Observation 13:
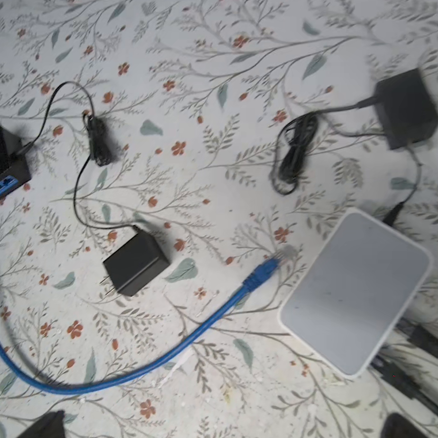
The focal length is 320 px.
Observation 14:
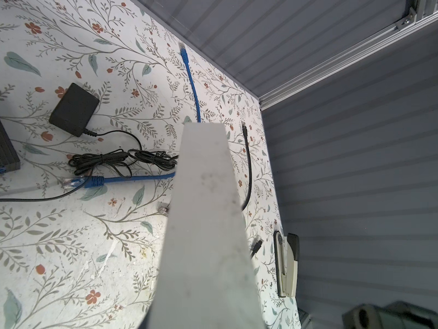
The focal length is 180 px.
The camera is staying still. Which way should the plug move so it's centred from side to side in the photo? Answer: Right
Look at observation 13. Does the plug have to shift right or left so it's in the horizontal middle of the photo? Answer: Right
